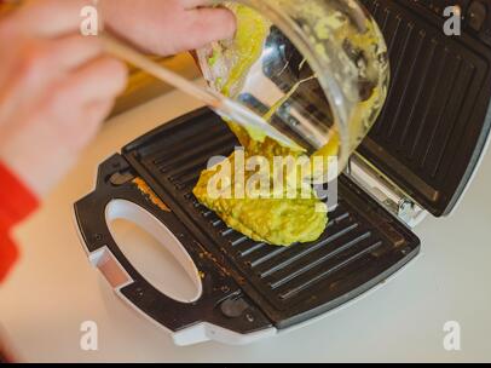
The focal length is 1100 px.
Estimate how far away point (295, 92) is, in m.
0.885
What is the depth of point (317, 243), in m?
0.896
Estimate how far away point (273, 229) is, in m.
0.889
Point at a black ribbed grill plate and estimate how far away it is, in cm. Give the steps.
Pixel: (269, 265)
Endpoints: (131, 144), (375, 282)
Size in the image = √((375 - 131)² + (282 - 144)²) = 280 px
Real size ≈ 22.8 cm
Distance from the camera = focal length × real size / size in the image = 1100 × 22.8 / 280 = 89.6 cm
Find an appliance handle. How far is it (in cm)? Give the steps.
Pixel: (160, 228)
Endpoints: (92, 193), (218, 325)
Size in the image = √((218 - 92)² + (325 - 193)²) = 182 px
Real size ≈ 14.8 cm
Distance from the camera = focal length × real size / size in the image = 1100 × 14.8 / 182 = 89.5 cm
